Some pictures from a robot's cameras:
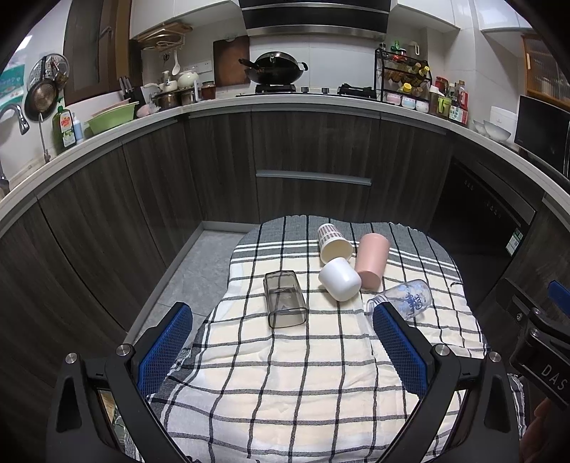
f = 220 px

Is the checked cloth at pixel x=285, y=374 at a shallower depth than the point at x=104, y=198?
Yep
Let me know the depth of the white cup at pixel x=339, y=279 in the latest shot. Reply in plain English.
The white cup at pixel x=339, y=279 in the latest shot appears at a camera distance of 388 millimetres.
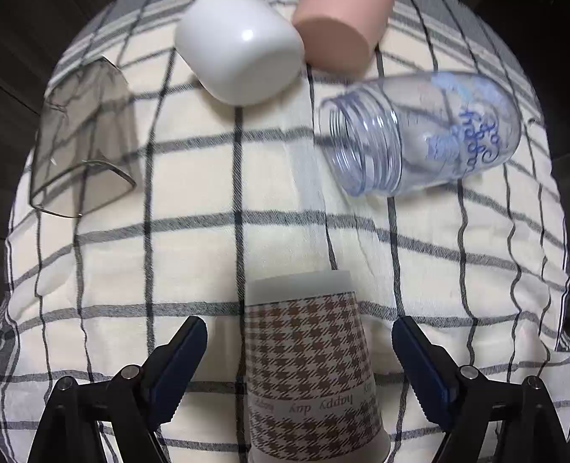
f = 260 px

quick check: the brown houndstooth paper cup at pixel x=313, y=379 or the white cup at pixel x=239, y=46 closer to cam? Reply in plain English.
Comparing the brown houndstooth paper cup at pixel x=313, y=379 with the white cup at pixel x=239, y=46, the nearer to the camera is the brown houndstooth paper cup.
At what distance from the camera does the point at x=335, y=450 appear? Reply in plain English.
The camera is separated from the point at x=335, y=450 by 70 millimetres.
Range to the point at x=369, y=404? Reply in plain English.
The point at x=369, y=404 has a depth from the camera of 85 millimetres.
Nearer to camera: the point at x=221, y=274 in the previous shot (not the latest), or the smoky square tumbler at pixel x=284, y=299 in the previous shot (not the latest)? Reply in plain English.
When the point at x=221, y=274 in the previous shot (not the latest) and the smoky square tumbler at pixel x=284, y=299 in the previous shot (not the latest) are compared by distance to the camera, the closer is the smoky square tumbler at pixel x=284, y=299 in the previous shot (not the latest).
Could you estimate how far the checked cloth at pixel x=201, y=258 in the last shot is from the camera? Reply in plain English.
The scene depth at the checked cloth at pixel x=201, y=258 in the last shot is 148 millimetres.
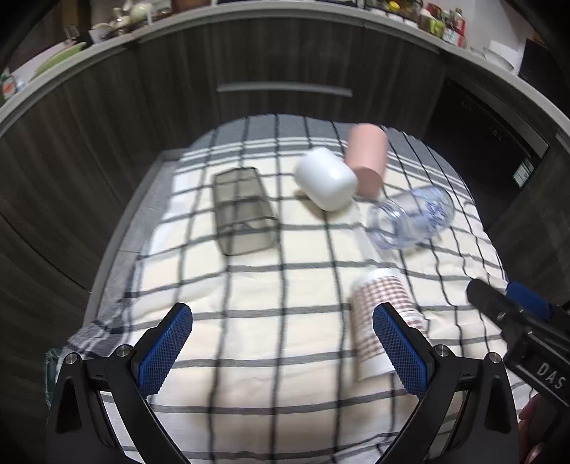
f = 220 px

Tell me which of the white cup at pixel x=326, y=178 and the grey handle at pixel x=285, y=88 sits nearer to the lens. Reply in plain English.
Between the white cup at pixel x=326, y=178 and the grey handle at pixel x=285, y=88, the one closer to the camera is the white cup.
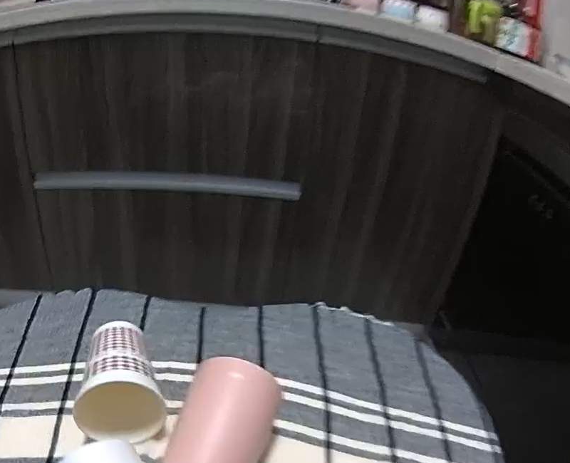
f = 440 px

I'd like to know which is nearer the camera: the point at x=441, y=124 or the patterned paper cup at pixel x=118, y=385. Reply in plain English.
Checking the point at x=441, y=124 against the patterned paper cup at pixel x=118, y=385, the one with less depth is the patterned paper cup at pixel x=118, y=385.
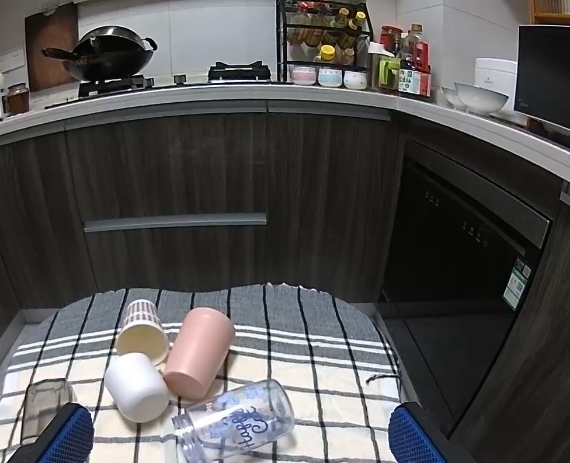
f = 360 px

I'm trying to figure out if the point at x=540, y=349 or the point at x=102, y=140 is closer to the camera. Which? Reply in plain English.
Of the point at x=540, y=349 and the point at x=102, y=140, the one in front from the camera's view is the point at x=540, y=349.
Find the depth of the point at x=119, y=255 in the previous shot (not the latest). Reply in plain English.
The camera's distance to the point at x=119, y=255 in the previous shot (not the latest) comes out to 993 millimetres.
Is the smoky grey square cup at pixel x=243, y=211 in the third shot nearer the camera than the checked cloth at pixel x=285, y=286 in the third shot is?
Nope
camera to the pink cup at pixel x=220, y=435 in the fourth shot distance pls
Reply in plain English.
The camera is separated from the pink cup at pixel x=220, y=435 in the fourth shot by 271 millimetres.
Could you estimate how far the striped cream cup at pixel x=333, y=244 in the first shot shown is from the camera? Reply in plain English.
The distance between the lens and the striped cream cup at pixel x=333, y=244 in the first shot shown is 459 millimetres.
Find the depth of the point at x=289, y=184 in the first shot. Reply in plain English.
The image puts the point at x=289, y=184 in the first shot at a depth of 1106 millimetres.
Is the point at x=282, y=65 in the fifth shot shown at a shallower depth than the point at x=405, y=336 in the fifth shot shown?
Nope
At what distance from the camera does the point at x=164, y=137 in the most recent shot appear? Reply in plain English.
The estimated depth of the point at x=164, y=137 in the most recent shot from the camera is 966 millimetres.
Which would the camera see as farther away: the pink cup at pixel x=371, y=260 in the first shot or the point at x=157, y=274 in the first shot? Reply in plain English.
Of the pink cup at pixel x=371, y=260 in the first shot and the point at x=157, y=274 in the first shot, the more remote from the camera is the point at x=157, y=274 in the first shot.
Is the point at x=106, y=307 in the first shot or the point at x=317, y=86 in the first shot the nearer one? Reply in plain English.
Between the point at x=317, y=86 in the first shot and the point at x=106, y=307 in the first shot, the nearer to the camera turns out to be the point at x=106, y=307 in the first shot.
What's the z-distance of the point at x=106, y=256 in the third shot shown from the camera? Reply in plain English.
The point at x=106, y=256 in the third shot shown lies at roughly 692 millimetres from the camera.
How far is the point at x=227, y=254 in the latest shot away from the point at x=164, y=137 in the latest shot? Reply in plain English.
Going straight from the point at x=227, y=254 in the latest shot to the point at x=164, y=137 in the latest shot covers 420 millimetres.
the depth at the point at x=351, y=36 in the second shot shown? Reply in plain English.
The scene depth at the point at x=351, y=36 in the second shot shown is 124 millimetres.
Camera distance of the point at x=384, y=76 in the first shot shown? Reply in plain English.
The depth of the point at x=384, y=76 in the first shot shown is 946 millimetres.
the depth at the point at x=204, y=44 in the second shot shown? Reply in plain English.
Along the camera's viewing axis, the point at x=204, y=44 in the second shot shown is 112 millimetres out.
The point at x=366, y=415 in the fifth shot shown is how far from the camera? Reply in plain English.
The camera is separated from the point at x=366, y=415 in the fifth shot shown by 400 millimetres.
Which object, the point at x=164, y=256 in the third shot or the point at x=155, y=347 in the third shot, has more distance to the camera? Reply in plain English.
Of the pair the point at x=164, y=256 in the third shot and the point at x=155, y=347 in the third shot, the one farther out is the point at x=164, y=256 in the third shot.
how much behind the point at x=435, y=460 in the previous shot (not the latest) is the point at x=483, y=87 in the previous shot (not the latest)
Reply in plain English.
The front-to-back separation from the point at x=435, y=460 in the previous shot (not the latest) back to the point at x=483, y=87 in the previous shot (not the latest) is 492 millimetres.
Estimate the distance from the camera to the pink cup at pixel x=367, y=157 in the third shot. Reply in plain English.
The pink cup at pixel x=367, y=157 in the third shot is at a depth of 276 millimetres.
